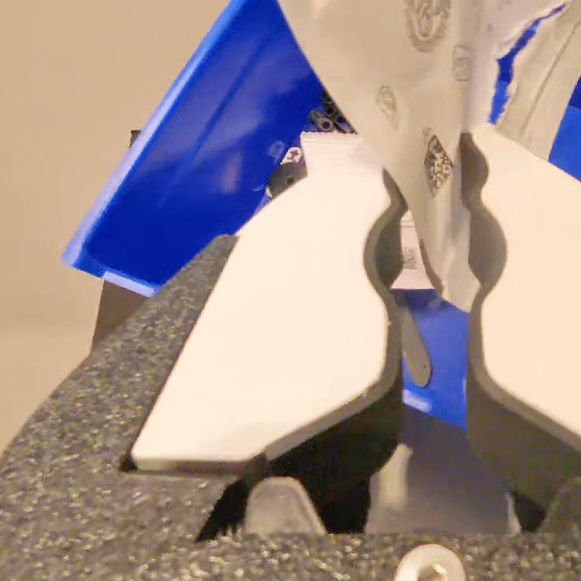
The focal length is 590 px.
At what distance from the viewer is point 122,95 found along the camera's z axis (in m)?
0.356

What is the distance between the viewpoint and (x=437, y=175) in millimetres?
121

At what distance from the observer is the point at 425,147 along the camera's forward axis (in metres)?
0.116

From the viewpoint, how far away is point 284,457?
0.071 meters
